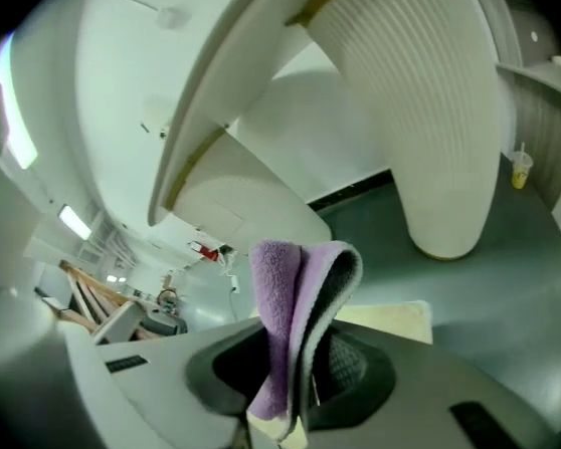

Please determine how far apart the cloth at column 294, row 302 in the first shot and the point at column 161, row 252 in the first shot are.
443.7 cm.
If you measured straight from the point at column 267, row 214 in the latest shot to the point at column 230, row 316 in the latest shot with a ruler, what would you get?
109.5 cm.
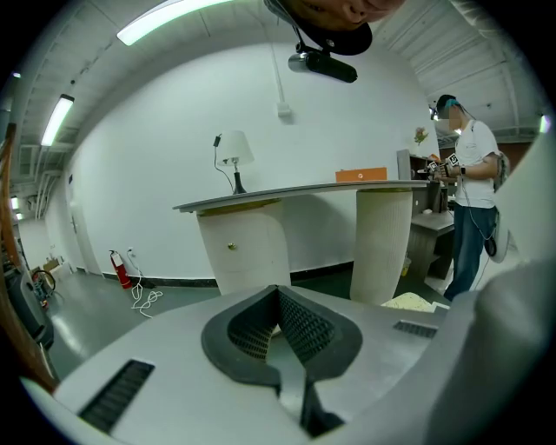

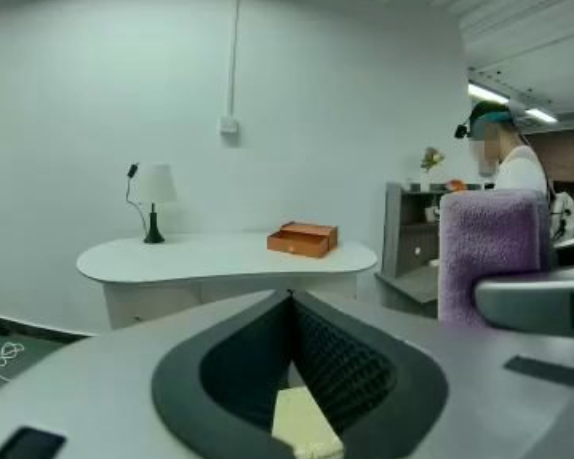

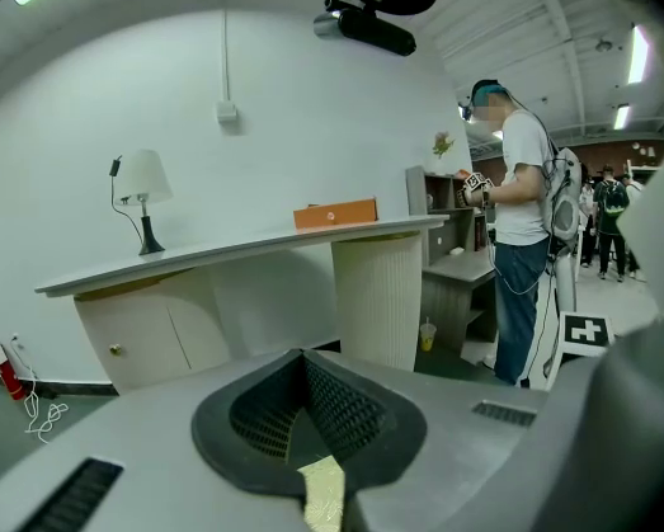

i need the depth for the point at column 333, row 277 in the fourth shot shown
101.2 cm.
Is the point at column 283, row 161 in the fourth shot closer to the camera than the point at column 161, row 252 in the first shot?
Yes.
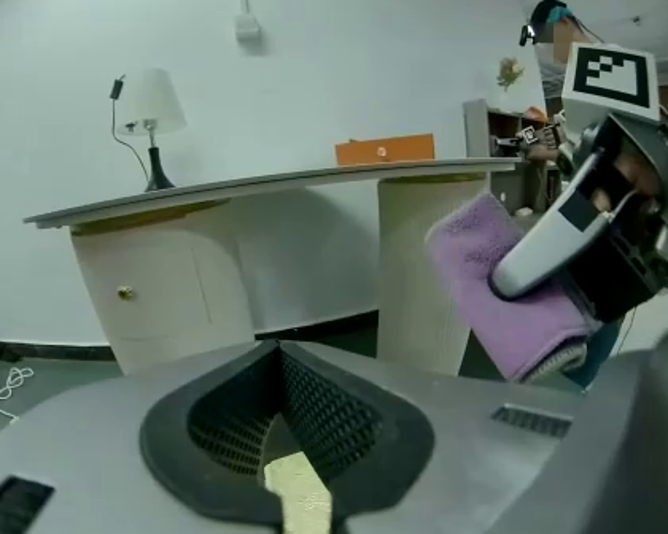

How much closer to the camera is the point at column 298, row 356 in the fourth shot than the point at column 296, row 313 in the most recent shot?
95.7 cm.
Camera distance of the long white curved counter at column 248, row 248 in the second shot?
45.6 cm.
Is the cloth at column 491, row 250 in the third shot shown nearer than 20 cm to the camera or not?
Yes.
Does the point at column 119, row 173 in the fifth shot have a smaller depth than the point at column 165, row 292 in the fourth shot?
No.
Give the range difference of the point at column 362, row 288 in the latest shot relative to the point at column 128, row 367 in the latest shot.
71.1 cm.
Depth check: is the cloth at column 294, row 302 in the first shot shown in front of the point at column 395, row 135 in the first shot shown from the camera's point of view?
Yes.
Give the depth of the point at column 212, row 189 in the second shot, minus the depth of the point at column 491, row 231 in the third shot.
78.2 cm.
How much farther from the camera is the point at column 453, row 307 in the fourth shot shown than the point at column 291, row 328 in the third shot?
93.7 cm.
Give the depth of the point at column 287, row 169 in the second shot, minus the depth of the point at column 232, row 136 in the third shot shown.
-31.8 cm.
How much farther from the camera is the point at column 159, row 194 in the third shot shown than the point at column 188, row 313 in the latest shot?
56.4 cm.
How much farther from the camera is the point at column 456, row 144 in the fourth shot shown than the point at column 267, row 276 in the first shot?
123.2 cm.
